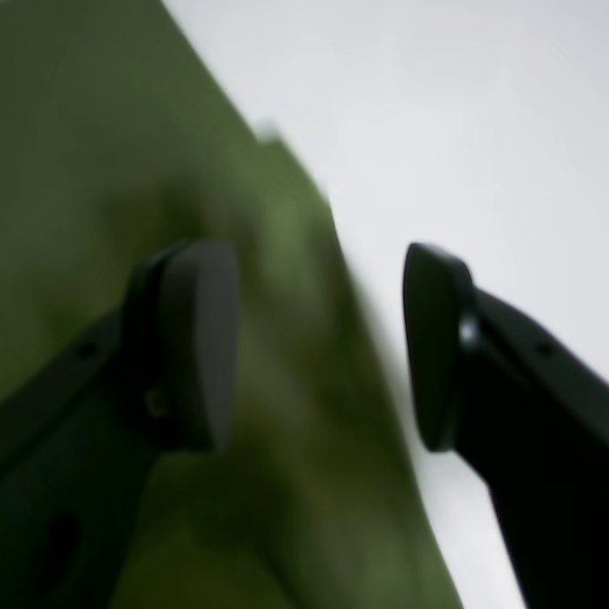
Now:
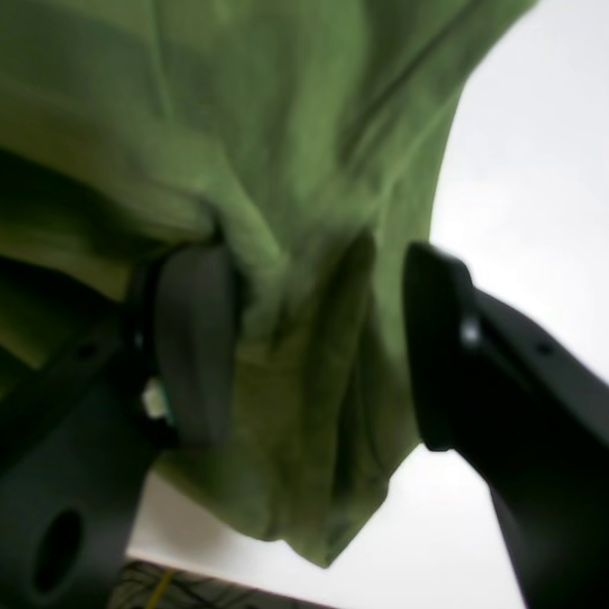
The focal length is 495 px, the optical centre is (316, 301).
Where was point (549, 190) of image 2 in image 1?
out of view
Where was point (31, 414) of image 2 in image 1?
on the gripper
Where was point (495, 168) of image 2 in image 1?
out of view
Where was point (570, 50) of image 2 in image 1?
out of view
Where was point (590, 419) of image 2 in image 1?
on the gripper
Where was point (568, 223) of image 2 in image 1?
out of view
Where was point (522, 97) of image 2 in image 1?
out of view
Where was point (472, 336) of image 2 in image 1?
on the gripper
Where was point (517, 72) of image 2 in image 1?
out of view
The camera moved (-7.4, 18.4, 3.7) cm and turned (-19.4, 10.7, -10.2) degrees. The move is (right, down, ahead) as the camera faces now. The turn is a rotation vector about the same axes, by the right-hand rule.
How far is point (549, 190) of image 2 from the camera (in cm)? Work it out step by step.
In image 1: out of view, so can't triangulate
Estimated depth ~ 14.9 cm
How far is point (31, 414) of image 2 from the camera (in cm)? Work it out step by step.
In image 1: it moves with the camera, so can't triangulate
Estimated depth ~ 6.7 cm
